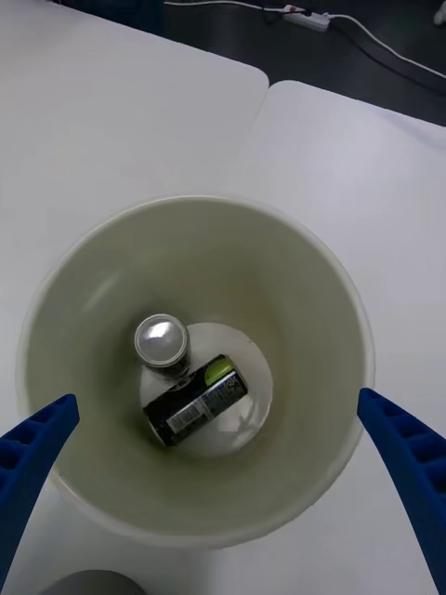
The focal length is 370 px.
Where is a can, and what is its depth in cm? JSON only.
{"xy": [216, 387], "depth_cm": 37.5}
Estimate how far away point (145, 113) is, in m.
0.562
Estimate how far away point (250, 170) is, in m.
0.528
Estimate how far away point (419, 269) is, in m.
0.478
